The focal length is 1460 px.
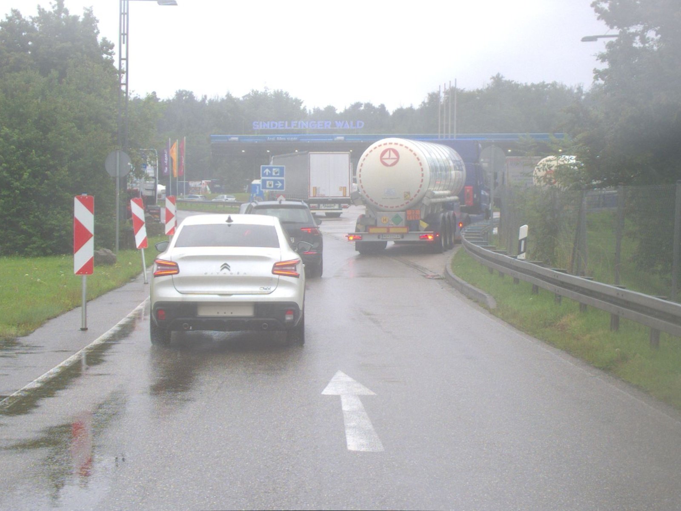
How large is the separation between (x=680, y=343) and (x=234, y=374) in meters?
4.93

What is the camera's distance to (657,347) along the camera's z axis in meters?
15.9

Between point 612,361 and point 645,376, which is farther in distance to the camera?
point 612,361

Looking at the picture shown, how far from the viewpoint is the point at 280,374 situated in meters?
15.5

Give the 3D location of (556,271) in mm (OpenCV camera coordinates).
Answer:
(3447, 246, 23415)

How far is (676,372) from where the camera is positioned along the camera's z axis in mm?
13971

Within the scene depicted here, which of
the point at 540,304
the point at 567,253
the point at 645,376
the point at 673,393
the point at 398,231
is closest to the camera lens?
the point at 673,393

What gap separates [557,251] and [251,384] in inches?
397

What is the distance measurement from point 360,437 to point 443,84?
101ft

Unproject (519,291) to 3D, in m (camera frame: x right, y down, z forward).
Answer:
(2.94, 0.58, 24.03)

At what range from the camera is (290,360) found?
15566 millimetres

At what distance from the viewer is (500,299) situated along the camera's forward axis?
23784 mm

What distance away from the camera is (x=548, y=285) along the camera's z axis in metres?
23.4

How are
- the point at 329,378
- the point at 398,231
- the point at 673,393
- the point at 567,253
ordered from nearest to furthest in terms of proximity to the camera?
the point at 673,393, the point at 329,378, the point at 567,253, the point at 398,231

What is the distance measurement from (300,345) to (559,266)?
9436 mm

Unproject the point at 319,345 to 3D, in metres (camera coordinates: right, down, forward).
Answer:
(-0.23, 0.97, 15.86)

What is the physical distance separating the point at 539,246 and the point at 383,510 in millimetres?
15766

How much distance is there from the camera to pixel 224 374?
15.4 metres

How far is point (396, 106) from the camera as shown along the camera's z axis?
40.6 metres

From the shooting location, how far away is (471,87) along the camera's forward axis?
133 feet

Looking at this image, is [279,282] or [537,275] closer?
[279,282]

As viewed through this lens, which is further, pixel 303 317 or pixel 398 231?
pixel 398 231

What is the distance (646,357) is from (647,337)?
2.45 meters
